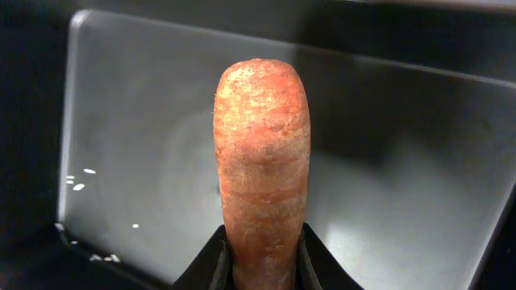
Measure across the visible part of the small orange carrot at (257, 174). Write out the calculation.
Real span ≈ 2.5 cm
Endpoints: (218, 174), (308, 174)
Apparent span = 308 − 218 = 90 px
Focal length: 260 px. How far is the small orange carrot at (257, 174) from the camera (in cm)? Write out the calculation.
Distance = focal length × real span / apparent span = 260 × 2.5 / 90 = 7.2 cm
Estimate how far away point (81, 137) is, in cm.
17.3
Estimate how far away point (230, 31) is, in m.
0.133
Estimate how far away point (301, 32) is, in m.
0.122
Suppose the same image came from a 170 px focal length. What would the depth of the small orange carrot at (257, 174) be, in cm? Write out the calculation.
Distance = focal length × real span / apparent span = 170 × 2.5 / 90 = 4.7 cm
